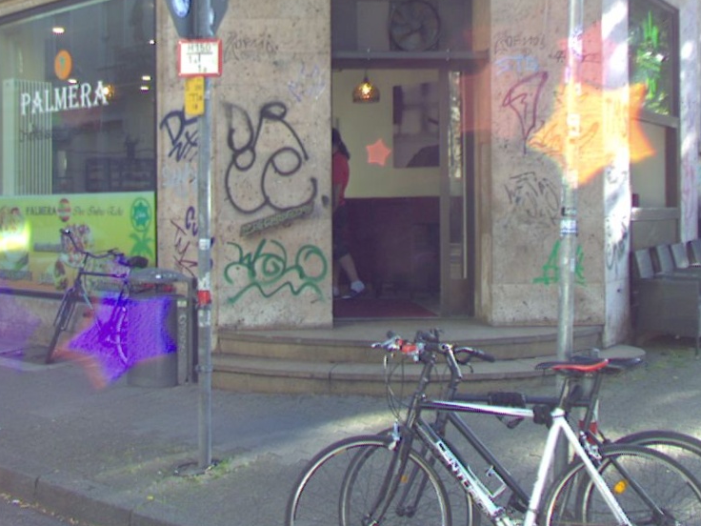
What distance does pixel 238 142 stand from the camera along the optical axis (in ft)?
23.9

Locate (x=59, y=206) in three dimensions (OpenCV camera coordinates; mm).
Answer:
(-2777, -514, 8804)

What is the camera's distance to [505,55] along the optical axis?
7593 mm

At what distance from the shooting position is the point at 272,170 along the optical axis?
7332 millimetres

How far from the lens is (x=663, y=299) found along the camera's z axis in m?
8.27

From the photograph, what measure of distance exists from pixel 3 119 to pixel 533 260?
18.3 ft

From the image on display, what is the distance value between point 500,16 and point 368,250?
320 cm

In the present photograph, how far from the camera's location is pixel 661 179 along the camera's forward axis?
10055 millimetres

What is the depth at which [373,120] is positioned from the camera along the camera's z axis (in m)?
12.1

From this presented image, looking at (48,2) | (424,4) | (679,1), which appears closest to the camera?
(424,4)

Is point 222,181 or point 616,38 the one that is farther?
point 616,38

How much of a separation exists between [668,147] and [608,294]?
284 centimetres

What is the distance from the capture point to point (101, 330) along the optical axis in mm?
7837

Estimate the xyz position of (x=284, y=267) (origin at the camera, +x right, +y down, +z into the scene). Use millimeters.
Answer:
(-528, 33, 7397)

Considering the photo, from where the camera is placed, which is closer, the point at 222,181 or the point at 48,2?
the point at 222,181

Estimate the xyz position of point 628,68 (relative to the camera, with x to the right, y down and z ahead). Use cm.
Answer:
(231, -160, 824)

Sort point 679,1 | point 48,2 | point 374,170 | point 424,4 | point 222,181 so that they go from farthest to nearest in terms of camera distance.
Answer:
point 374,170, point 679,1, point 48,2, point 424,4, point 222,181

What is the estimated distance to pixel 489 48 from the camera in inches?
306

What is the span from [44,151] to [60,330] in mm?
2381

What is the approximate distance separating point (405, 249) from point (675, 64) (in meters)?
3.28

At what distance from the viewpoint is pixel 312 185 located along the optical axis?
290 inches

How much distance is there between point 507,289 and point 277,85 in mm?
2387

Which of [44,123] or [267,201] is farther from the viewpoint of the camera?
[44,123]
